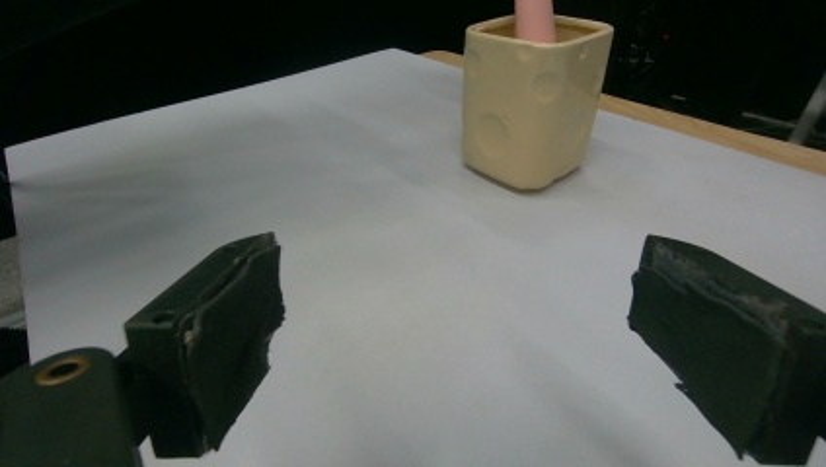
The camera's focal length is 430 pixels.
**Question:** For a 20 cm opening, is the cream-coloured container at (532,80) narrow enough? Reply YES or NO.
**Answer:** YES

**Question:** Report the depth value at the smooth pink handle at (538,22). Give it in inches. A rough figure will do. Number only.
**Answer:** 12

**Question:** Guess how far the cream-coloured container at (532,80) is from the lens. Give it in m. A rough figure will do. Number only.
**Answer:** 0.27

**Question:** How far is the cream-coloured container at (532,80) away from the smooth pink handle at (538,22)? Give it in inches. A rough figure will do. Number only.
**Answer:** 2

